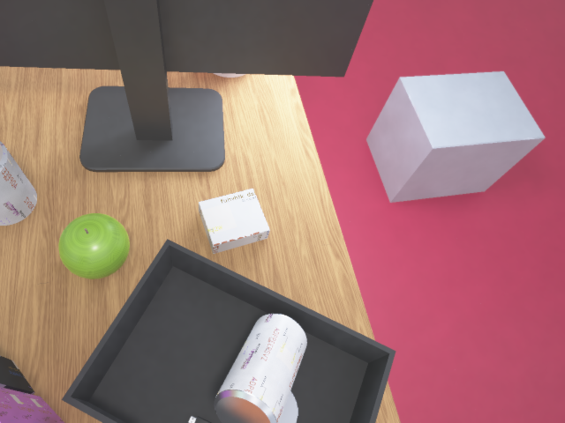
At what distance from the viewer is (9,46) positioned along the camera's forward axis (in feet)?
1.632

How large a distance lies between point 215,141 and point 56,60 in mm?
247

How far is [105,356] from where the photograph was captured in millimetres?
456

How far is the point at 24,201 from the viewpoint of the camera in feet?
1.763

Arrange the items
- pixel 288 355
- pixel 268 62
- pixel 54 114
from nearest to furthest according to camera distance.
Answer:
1. pixel 288 355
2. pixel 268 62
3. pixel 54 114

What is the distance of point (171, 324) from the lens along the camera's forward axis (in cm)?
52.5

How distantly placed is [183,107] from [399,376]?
4.010ft

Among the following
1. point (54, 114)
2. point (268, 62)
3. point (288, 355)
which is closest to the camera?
point (288, 355)

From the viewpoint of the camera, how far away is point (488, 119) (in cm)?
158.1

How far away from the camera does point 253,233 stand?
1.891ft

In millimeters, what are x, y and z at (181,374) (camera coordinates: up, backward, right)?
(-198, -500, -123)

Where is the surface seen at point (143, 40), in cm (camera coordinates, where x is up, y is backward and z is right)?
(20.3, -48.3, -16.4)

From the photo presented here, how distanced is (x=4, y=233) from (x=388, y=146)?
58.93 inches

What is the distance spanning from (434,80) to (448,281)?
0.787 metres

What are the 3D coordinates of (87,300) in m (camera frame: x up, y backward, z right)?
(-0.116, -0.524, -0.252)

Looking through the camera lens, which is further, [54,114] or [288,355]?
[54,114]

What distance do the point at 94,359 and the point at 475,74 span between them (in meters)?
1.737

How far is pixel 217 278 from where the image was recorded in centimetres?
52.3

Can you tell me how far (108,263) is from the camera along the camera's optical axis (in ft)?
1.627

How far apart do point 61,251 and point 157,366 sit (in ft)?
0.596

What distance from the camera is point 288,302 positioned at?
1.608 ft
